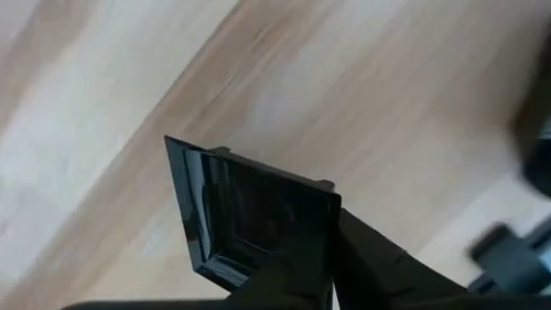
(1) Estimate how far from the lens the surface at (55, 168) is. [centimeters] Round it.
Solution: Looks like 14 cm.
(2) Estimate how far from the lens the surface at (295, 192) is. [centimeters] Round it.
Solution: Looks like 10 cm.
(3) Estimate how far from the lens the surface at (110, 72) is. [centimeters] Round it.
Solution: Looks like 13 cm.
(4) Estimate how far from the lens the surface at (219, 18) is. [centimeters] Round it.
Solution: Looks like 13 cm.
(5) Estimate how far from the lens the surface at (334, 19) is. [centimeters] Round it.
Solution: Looks like 13 cm.
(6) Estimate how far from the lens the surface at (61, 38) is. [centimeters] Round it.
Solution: Looks like 12 cm.
